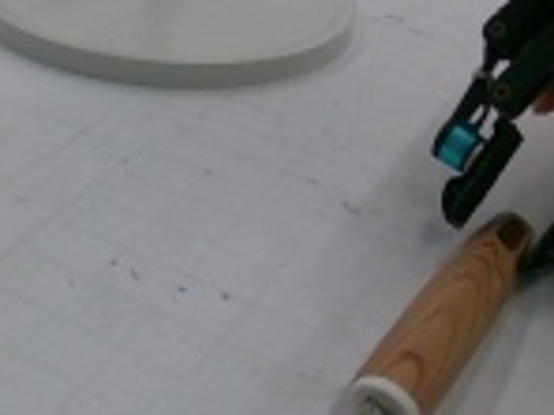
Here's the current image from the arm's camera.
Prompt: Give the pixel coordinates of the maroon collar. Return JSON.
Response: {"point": null}

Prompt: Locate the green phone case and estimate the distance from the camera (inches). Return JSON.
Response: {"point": null, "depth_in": null}

